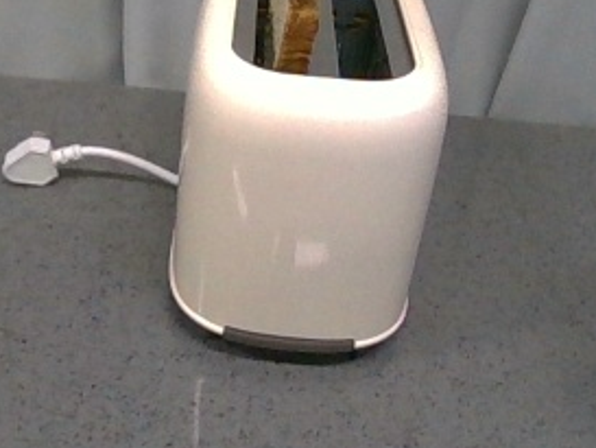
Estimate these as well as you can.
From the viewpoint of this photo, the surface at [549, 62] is 27.7 inches away.
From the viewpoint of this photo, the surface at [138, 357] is 18.7 inches away.
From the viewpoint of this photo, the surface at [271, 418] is 17.9 inches away.
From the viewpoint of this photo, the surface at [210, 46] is 16.6 inches away.
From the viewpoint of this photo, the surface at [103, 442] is 16.8 inches away.
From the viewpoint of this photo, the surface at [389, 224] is 17.3 inches away.
